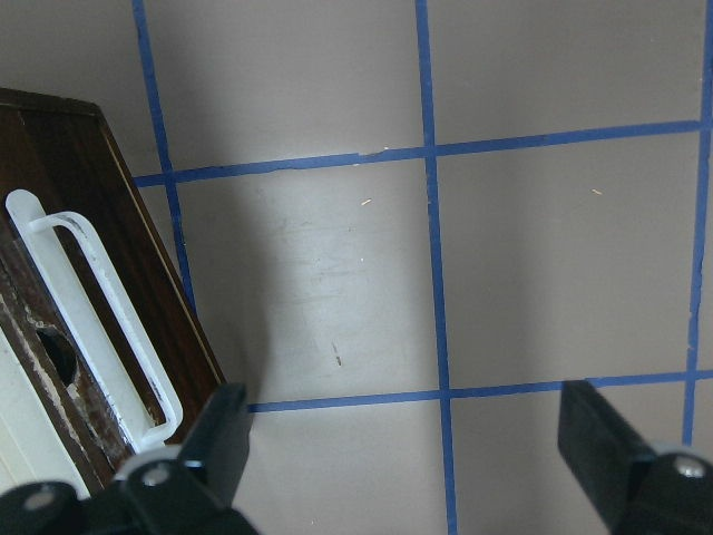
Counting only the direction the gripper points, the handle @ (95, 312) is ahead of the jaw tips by 19 centimetres.
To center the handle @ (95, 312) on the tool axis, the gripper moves 20 centimetres left and 3 centimetres down.
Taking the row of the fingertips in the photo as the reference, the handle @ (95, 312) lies above it.
